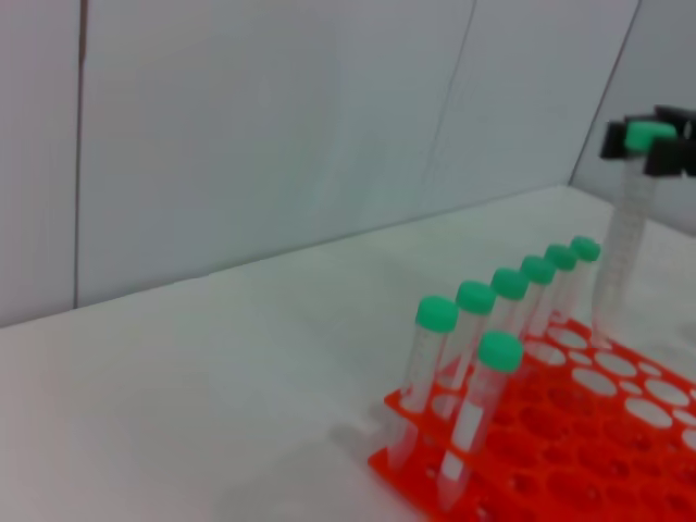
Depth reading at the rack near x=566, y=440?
around 36.6 centimetres
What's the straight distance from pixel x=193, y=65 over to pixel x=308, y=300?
around 20.5 centimetres
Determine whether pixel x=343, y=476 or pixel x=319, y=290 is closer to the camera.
pixel x=343, y=476
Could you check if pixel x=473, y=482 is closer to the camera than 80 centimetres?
yes
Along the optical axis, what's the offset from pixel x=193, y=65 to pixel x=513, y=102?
around 33.3 centimetres
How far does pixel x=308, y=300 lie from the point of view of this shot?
around 54.9 centimetres
